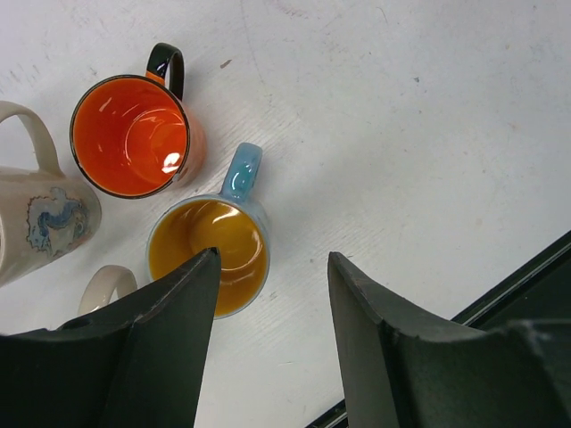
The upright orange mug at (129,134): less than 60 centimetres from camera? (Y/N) Y
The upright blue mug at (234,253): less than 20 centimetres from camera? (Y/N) N
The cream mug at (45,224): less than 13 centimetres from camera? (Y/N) N
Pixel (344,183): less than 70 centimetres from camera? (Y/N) Y
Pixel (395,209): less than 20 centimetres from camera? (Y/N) N
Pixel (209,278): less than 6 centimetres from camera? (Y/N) N
